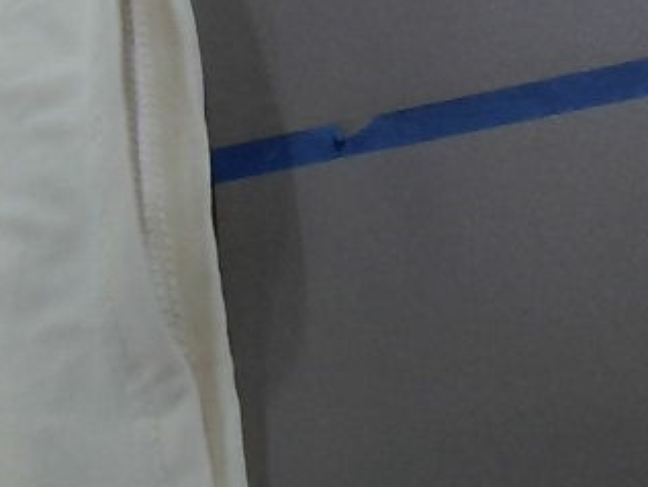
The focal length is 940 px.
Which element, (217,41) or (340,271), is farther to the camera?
(217,41)

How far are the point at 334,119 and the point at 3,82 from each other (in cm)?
9.8

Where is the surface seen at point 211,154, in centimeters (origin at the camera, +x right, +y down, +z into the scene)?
(-3.1, -2.4, 26.4)

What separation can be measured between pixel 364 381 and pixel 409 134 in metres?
0.065

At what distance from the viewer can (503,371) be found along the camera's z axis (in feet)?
0.738

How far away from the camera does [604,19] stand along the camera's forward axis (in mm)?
237

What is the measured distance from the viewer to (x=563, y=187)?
23.0 centimetres

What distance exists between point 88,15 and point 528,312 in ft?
0.483

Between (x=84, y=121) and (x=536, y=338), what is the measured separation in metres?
0.133

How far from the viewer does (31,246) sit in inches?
10.37

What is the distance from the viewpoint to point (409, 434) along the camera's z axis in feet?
0.750

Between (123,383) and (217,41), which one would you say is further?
(217,41)

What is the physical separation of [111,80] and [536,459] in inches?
5.81

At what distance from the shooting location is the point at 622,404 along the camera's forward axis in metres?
0.215

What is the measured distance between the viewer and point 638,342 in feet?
0.711

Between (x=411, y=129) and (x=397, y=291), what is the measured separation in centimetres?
4.3

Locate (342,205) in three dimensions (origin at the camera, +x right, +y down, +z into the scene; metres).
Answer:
(0.005, -0.010, 0.248)

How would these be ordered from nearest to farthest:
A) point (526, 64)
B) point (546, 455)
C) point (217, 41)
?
point (546, 455)
point (526, 64)
point (217, 41)

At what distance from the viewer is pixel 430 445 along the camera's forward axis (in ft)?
0.743

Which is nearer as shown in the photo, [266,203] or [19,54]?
[266,203]

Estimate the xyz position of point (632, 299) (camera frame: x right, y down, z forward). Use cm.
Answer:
(7.3, 1.3, 21.9)

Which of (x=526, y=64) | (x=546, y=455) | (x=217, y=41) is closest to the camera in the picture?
(x=546, y=455)

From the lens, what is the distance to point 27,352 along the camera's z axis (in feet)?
0.854
